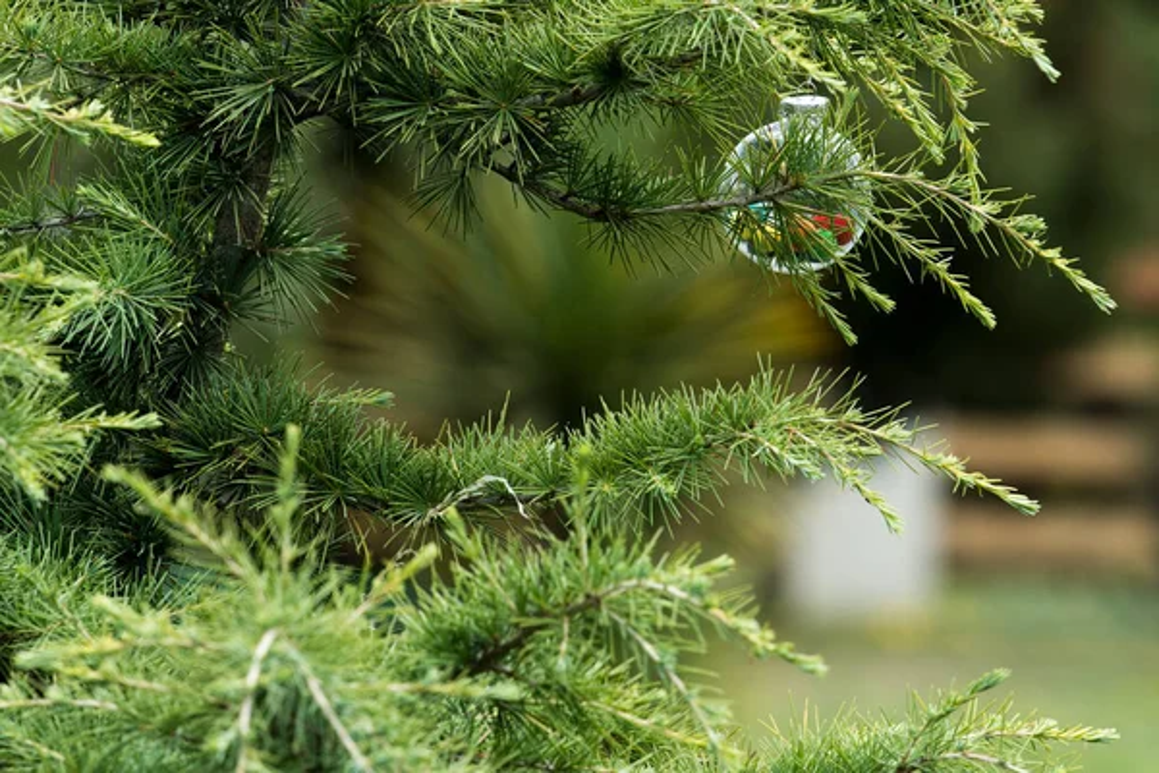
Estimate depth: the blurred palm-like plant.
A) 4.77 m
B) 9.36 m
A

